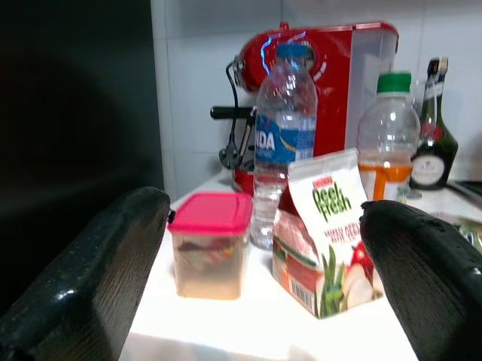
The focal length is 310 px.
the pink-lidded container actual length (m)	0.095
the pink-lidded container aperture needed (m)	0.057
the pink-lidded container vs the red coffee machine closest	pink-lidded container
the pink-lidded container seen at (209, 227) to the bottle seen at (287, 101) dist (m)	0.147
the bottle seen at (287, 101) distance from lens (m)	0.297
